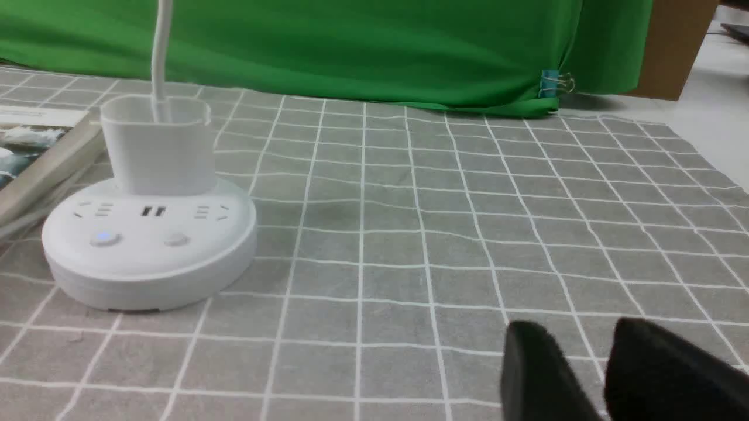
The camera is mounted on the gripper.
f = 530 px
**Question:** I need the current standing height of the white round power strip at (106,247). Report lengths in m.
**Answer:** 0.033 m.

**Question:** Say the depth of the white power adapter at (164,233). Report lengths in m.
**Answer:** 0.343 m.

